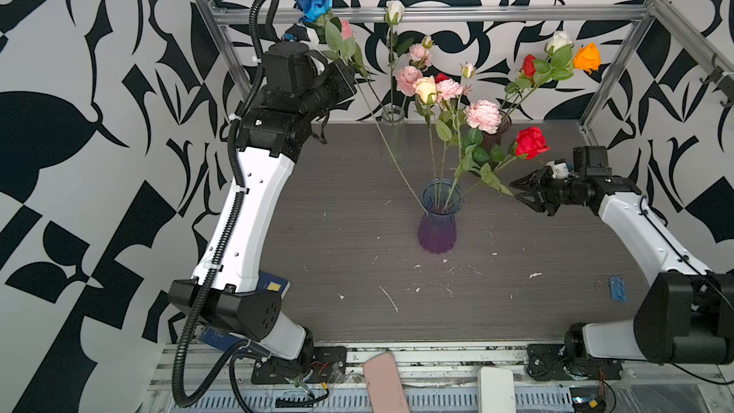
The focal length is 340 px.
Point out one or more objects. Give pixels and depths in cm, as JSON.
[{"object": "clear glass vase", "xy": [394, 132], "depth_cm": 104.7}]
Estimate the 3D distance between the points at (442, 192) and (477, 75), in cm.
51.5
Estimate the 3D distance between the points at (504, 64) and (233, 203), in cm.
94.0
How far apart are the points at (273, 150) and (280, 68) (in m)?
0.115
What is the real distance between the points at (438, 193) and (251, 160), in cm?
46.7
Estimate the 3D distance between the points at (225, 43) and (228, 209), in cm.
77.7
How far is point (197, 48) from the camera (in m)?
0.898
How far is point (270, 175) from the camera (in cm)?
44.9
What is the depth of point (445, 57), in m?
1.076
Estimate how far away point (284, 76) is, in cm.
47.7
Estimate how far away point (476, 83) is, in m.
1.164
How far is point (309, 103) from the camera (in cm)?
53.9
